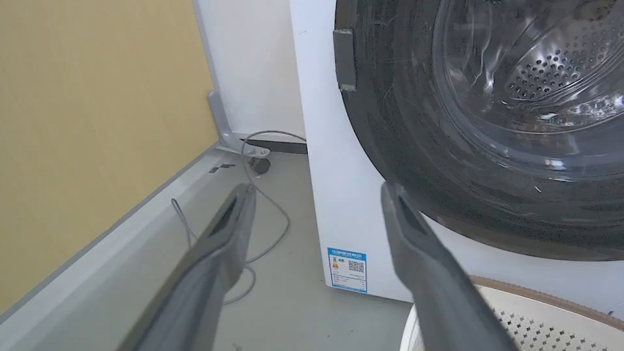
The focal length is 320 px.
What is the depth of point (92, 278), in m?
0.747
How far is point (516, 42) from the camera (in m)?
0.341
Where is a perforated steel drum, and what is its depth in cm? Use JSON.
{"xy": [560, 58], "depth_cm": 34.1}
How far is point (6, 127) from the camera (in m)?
0.551
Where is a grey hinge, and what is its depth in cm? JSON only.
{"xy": [343, 58], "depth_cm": 32.4}
